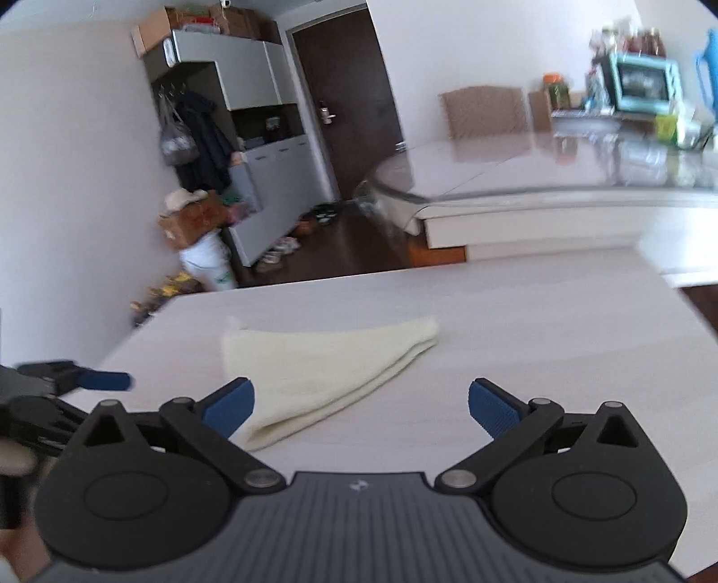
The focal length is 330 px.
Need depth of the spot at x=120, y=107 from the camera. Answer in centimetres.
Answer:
146.5 centimeters
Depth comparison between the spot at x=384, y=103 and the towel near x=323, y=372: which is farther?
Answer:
The spot at x=384, y=103
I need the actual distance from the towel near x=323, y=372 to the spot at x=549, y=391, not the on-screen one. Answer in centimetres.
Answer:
18.7 centimeters
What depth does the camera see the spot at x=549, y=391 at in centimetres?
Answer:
21.0 centimeters
